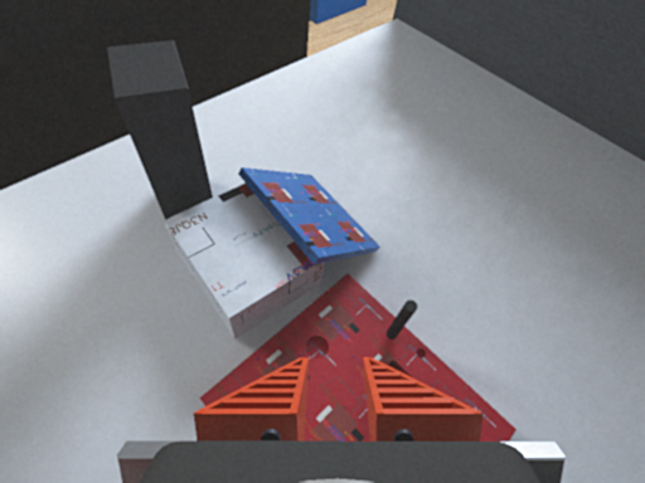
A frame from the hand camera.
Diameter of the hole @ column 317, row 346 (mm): 21
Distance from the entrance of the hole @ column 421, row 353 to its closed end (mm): 5
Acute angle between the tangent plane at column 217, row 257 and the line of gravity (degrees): 90
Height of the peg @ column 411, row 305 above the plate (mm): 66
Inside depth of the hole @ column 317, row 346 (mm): 6
